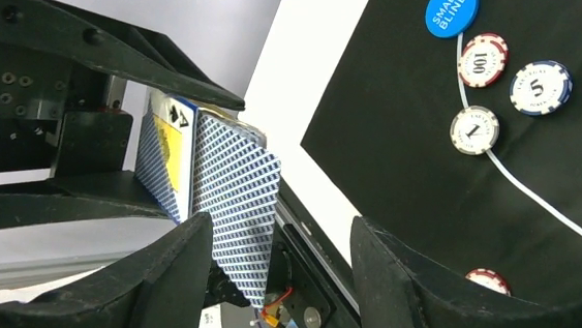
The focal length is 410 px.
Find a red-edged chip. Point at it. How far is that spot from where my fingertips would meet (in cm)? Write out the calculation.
Where the fingertips would meet: at (281, 222), depth ≈ 14.9 cm
Red-edged chip: at (483, 59), depth ≈ 34.1 cm
Ahead = object depth - fingertip depth = 34.1 - 14.9 = 19.2 cm
Right of the fingertips ≈ 16.6 cm
Down from the fingertips ≈ -11.3 cm
Total distance = sqrt(ahead^2 + right^2 + down^2) = sqrt(19.2^2 + 16.6^2 + (-11.3)^2) = 27.8 cm
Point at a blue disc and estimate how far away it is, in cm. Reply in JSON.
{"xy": [453, 4], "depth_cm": 36.5}
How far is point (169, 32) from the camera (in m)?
0.592
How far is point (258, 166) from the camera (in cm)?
14.7
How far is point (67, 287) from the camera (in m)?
0.080
